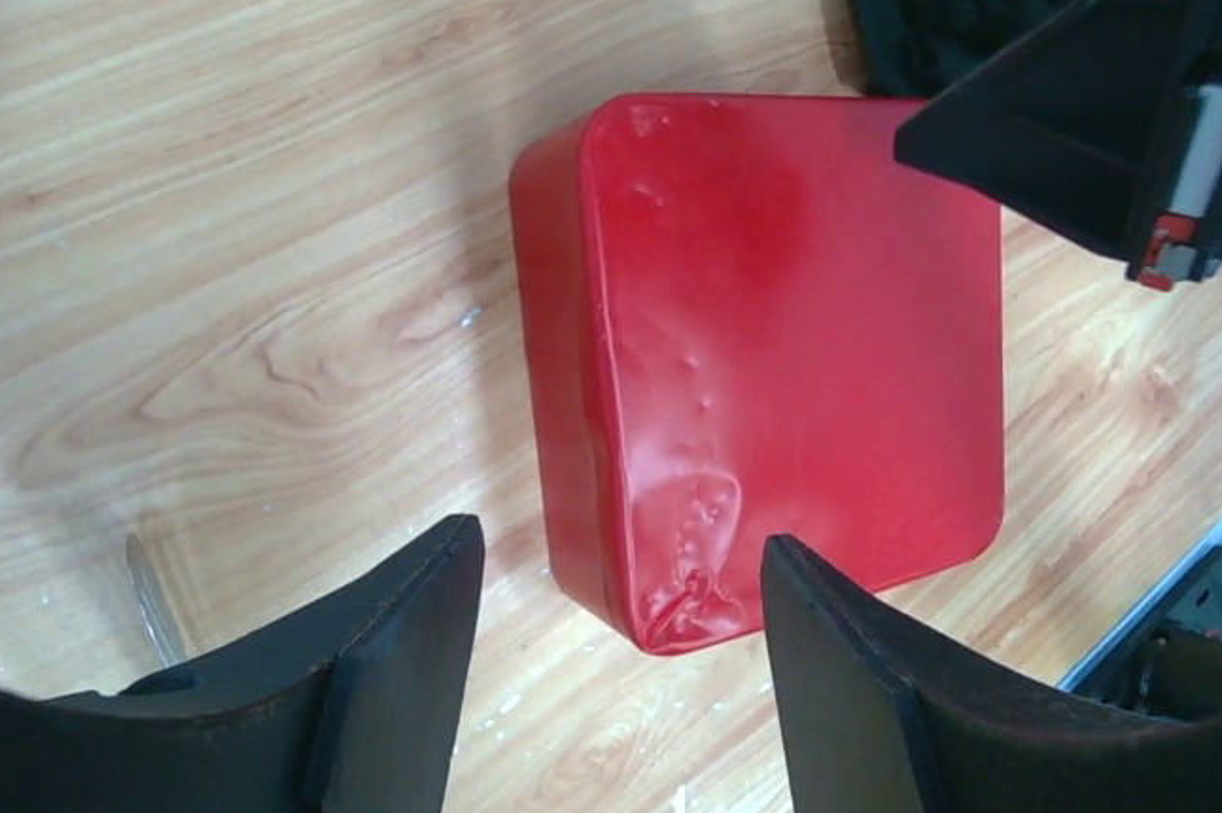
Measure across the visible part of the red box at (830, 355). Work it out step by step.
Real size ≈ 18.8 cm
Opposite edges: (531, 387), (1000, 338)
Size in pixels = √((1000 - 531)² + (387 - 338)²) = 472 px
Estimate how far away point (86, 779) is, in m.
0.047
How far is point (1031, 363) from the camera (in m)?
0.441
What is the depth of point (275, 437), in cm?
27.3
